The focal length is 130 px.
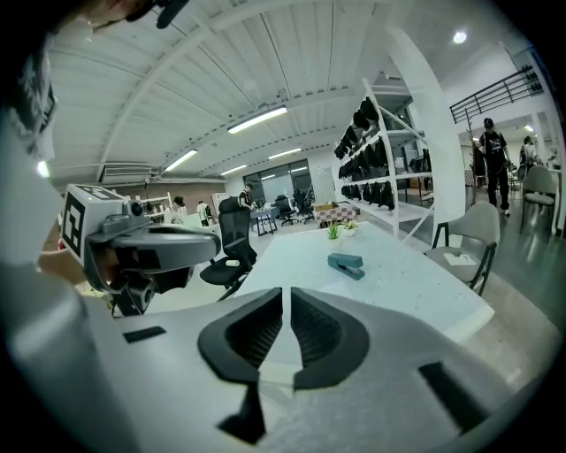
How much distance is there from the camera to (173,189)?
145.62 inches

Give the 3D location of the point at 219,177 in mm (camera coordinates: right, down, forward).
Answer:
(-2783, -1914, 5233)

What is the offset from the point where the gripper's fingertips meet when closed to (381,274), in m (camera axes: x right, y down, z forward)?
(0.291, 0.102, 0.216)

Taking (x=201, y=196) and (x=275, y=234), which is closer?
(x=275, y=234)

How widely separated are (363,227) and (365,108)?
3.780ft

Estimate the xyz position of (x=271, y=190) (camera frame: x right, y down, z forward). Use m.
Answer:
(-0.534, -1.244, 5.193)

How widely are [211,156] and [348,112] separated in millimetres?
4356

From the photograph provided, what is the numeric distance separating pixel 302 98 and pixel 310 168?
3080 millimetres

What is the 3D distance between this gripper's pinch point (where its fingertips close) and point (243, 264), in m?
1.33

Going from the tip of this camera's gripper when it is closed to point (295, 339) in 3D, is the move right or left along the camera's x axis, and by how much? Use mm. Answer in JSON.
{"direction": "right", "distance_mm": 29}

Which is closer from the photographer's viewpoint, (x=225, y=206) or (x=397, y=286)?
(x=397, y=286)

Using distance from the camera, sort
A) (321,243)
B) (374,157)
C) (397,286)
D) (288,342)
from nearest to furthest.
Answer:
(288,342) → (397,286) → (321,243) → (374,157)

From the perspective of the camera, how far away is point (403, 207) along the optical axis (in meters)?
1.31

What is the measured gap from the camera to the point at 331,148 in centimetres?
480.8

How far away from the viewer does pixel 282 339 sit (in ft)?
0.71

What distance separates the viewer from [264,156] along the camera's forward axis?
16.033 ft

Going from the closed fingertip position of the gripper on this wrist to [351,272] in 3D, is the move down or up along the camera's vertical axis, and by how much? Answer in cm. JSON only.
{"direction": "down", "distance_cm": 9.9}

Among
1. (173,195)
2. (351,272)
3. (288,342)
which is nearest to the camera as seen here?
(288,342)

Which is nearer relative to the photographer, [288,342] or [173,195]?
[288,342]

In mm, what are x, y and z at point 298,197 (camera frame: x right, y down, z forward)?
(491, -846, 4590)

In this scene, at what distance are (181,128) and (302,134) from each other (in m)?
3.40

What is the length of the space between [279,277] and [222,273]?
1019 mm

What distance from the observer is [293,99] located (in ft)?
6.80

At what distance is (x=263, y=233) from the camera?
13.517 ft

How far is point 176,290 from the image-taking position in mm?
1721

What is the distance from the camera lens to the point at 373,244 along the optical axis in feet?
1.64

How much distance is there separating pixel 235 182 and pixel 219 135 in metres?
2.71
